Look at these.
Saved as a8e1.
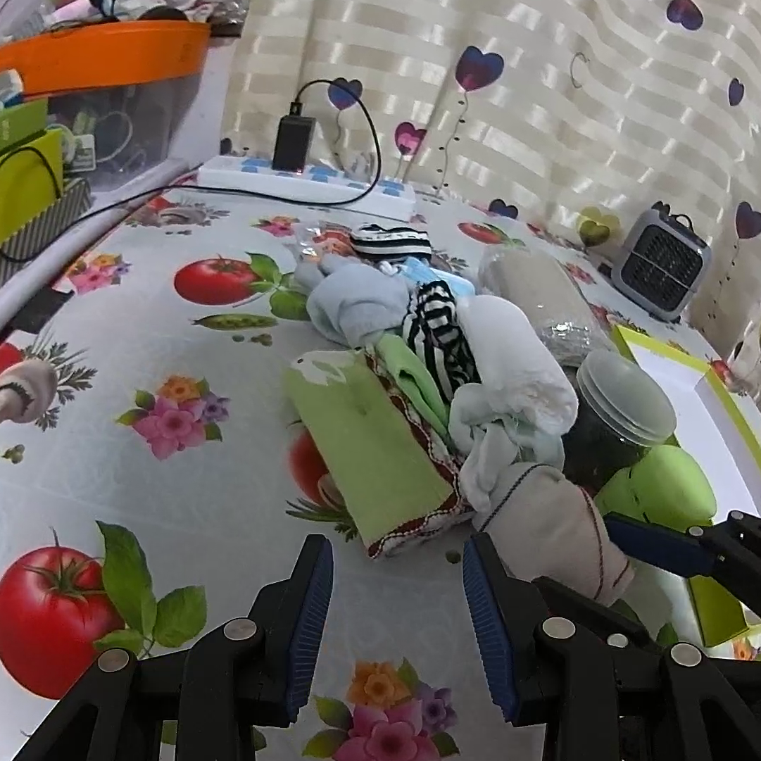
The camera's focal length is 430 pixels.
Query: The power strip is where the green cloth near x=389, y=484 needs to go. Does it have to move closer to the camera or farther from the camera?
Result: Farther.
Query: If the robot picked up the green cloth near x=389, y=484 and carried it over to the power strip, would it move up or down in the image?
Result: Up.
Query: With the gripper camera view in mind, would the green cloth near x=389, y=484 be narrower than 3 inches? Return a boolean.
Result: True
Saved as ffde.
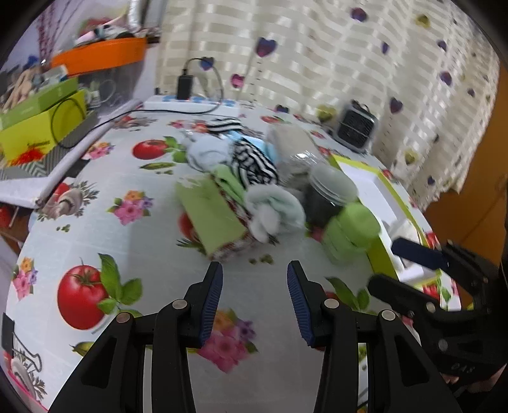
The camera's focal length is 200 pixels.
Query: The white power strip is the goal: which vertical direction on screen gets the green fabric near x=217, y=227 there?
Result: Up.
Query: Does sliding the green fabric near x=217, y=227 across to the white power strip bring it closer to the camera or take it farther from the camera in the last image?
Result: Farther.
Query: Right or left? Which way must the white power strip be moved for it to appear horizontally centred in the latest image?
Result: Right.
